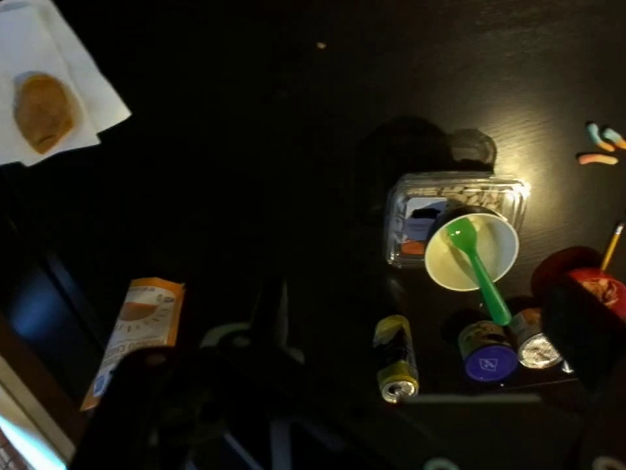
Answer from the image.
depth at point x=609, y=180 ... 67.5 centimetres
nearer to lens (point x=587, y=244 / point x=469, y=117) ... Point x=469, y=117
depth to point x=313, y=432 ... 8.5 centimetres
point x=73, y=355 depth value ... 89.8 centimetres
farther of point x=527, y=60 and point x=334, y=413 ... Point x=527, y=60
